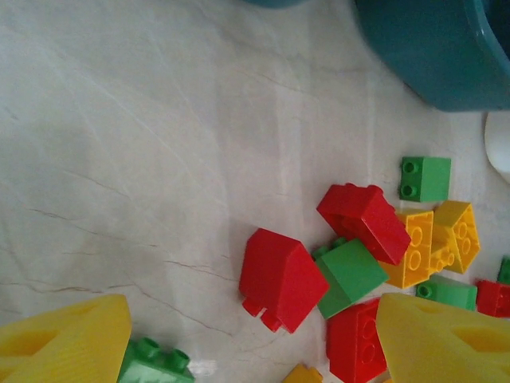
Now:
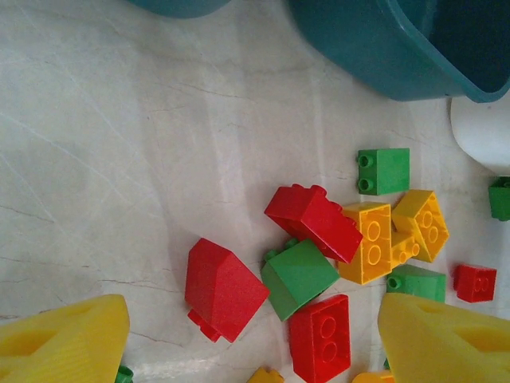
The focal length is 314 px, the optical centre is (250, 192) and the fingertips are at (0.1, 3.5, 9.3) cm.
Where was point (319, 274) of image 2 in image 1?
[369, 274]
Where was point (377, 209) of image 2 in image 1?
[422, 215]
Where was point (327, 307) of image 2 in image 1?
[371, 308]
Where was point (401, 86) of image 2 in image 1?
[451, 96]
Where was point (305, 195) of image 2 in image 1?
[362, 193]
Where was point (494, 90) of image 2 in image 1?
out of view
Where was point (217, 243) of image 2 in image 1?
[279, 233]
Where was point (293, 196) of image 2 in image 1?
[348, 194]
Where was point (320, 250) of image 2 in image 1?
[369, 251]
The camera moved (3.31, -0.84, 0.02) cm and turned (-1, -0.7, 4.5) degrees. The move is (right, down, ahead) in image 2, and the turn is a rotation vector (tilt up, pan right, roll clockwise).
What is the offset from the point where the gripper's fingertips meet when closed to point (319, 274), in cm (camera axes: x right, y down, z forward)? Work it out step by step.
In image 1: (369, 274)
Lens distortion: small
With the camera's turn undone = (369, 274) rotated by (1, 0.7, -4.5) degrees = (379, 259)
Disparity in x = 379 - 319 = 60 px
Pixels from centre = 379 - 250 = 129 px
Depth = (focal length * move right - pixels from centre * move ahead) / disparity = (314 * 3.31 - 129 * 0.02) / 60 = (1039.34 - 2.58) / 60 = 1036.76 / 60 = 17.3 cm
Right of the camera = (x - centre x) * depth / focal length = (319 - 250) * 17.3 / 314 = 3.8 cm
Down from the camera = (y - centre y) * depth / focal length = (274 - 192) * 17.3 / 314 = 4.5 cm
From the fingertips = (right, down, depth) - fingertips = (3.8, 4.5, 17.3) - (0.1, 3.5, 9.3) = (3.7, 1.0, 8.0) cm
Between the fingers? no
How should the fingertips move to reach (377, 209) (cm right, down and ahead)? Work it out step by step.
In image 1: (422, 215)
Lens distortion: small
With the camera's turn undone = (422, 215) rotated by (1, 0.7, -4.5) degrees = (428, 196)
Disparity in x = 428 - 377 = 51 px
Pixels from centre = 428 - 250 = 178 px
Depth = (focal length * move right - pixels from centre * move ahead) / disparity = (314 * 3.31 - 178 * 0.02) / 51 = (1039.34 - 3.56) / 51 = 1035.78 / 51 = 20.3 cm
Right of the camera = (x - centre x) * depth / focal length = (377 - 250) * 20.3 / 314 = 8.2 cm
Down from the camera = (y - centre y) * depth / focal length = (209 - 192) * 20.3 / 314 = 1.1 cm
From the fingertips = (right, down, depth) - fingertips = (8.2, 1.1, 20.3) - (0.1, 3.5, 9.3) = (8.1, -2.4, 11.0) cm
Between the fingers? no
